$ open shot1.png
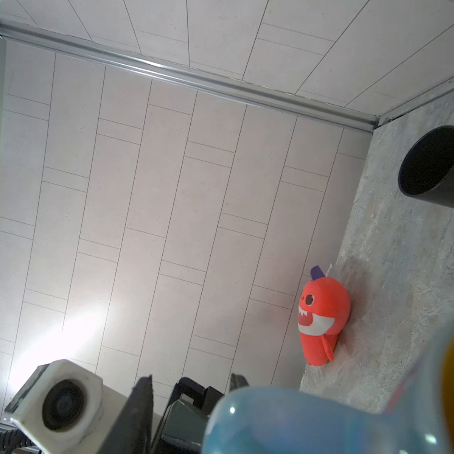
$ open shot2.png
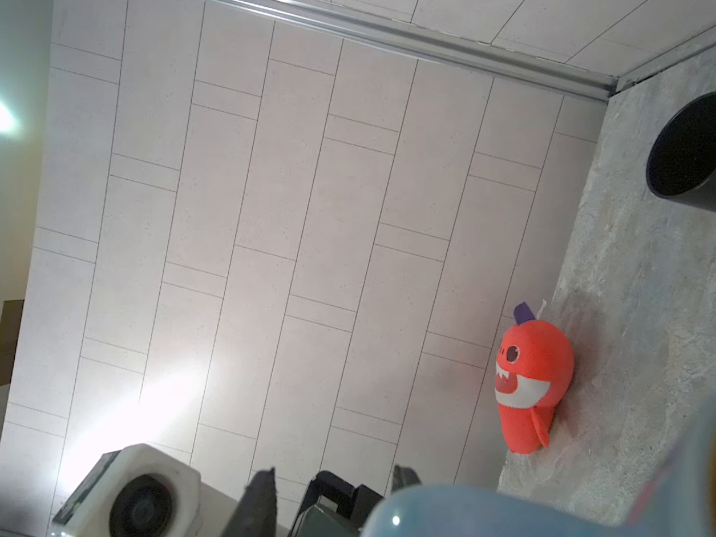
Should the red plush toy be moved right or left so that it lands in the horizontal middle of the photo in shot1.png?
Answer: Left.
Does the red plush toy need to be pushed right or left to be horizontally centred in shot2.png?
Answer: Left.
